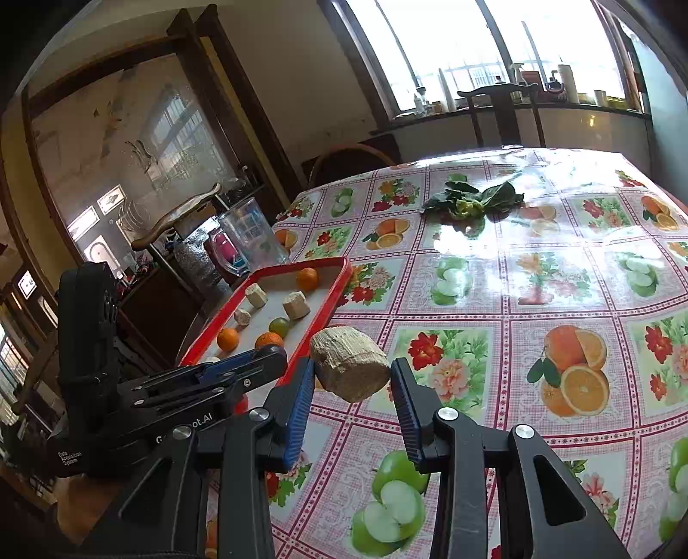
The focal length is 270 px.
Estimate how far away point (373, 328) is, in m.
0.286
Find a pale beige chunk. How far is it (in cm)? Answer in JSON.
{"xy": [349, 367], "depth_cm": 11.1}
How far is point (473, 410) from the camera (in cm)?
17.4
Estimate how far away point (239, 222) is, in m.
0.422
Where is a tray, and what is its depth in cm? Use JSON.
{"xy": [339, 284], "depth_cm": 33.5}
